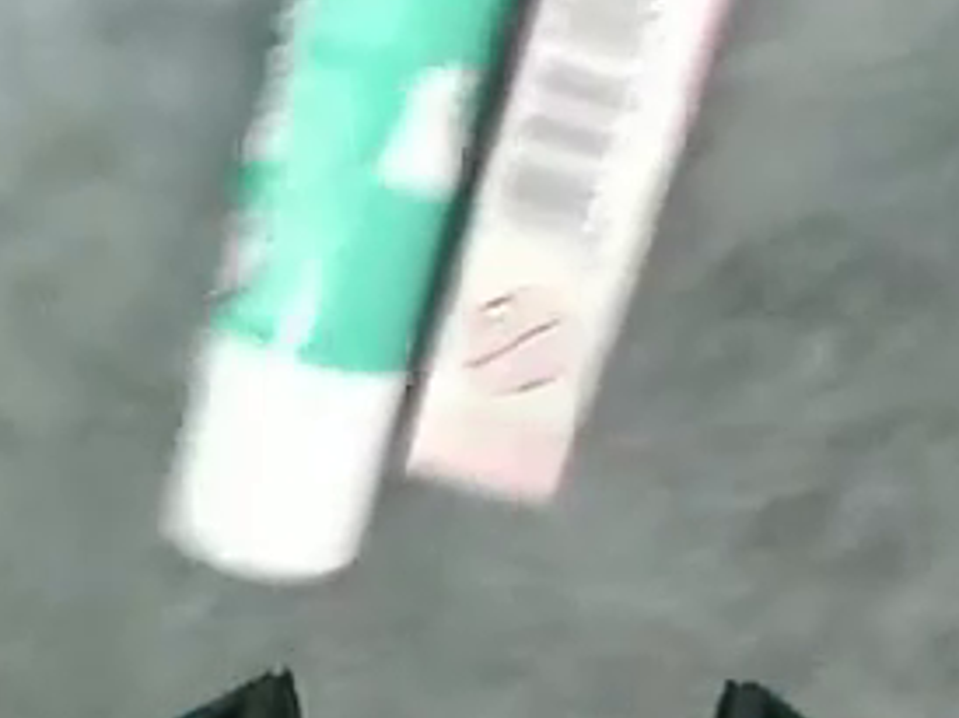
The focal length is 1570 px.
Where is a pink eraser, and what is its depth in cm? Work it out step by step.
Location: (568, 190)
Edge pixels: (486, 158), (659, 216)
Apparent span = √((659 - 486)² + (216 - 158)²) = 182 px
Real span ≈ 1.8 cm
Depth = focal length × real span / apparent span = 1570 × 1.8 / 182 = 15.5 cm
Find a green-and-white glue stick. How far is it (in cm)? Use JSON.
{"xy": [355, 120], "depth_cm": 15.2}
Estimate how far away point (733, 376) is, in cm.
18.0
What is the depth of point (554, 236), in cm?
15.9
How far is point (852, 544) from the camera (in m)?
0.189
